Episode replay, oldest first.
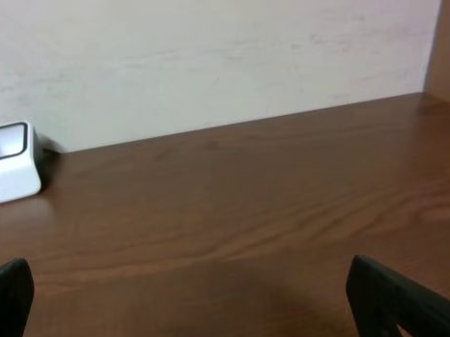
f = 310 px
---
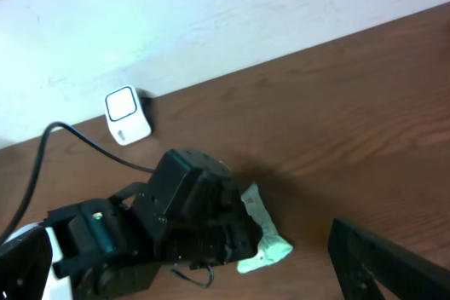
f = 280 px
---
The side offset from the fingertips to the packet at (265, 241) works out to 0.113 m to the right.
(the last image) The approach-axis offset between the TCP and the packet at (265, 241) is 0.226 m.
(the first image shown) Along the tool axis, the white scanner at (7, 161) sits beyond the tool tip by 0.346 m.
